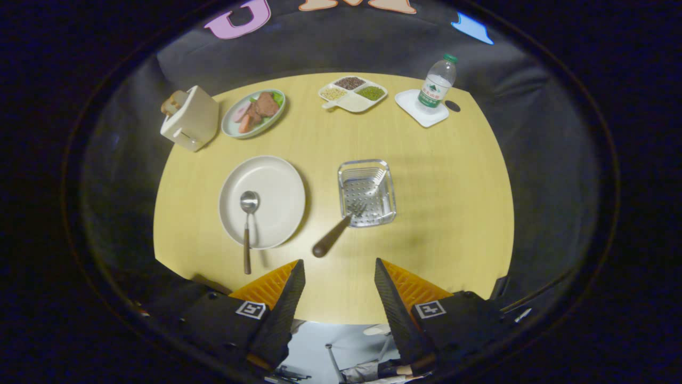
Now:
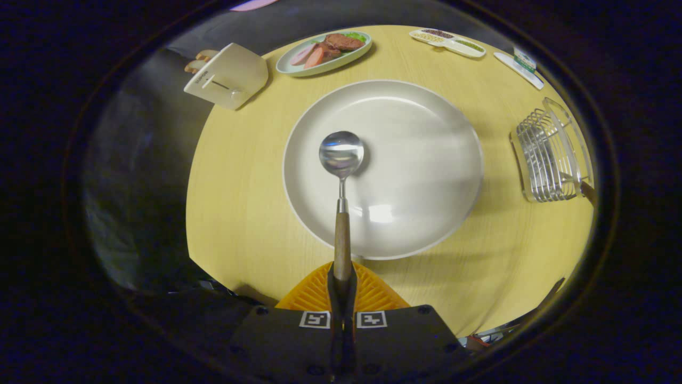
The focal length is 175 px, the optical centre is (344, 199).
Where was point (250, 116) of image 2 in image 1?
[203, 160]
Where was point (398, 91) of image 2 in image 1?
[278, 162]
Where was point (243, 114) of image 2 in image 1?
[199, 157]
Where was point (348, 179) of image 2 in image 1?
[250, 214]
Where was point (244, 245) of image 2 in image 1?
[198, 248]
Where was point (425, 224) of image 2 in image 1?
[280, 237]
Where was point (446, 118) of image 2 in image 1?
[298, 180]
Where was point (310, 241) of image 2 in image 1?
[232, 245]
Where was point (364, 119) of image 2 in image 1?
[260, 178]
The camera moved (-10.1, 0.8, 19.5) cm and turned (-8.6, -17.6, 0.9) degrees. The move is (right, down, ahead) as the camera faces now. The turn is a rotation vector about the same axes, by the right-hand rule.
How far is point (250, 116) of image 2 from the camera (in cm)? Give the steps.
Same point in image 1: (203, 160)
Lens distortion: too large to triangulate
Depth: about 30.6 cm
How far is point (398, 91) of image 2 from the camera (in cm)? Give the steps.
Same point in image 1: (278, 162)
Lens distortion: too large to triangulate
Depth: about 17.0 cm
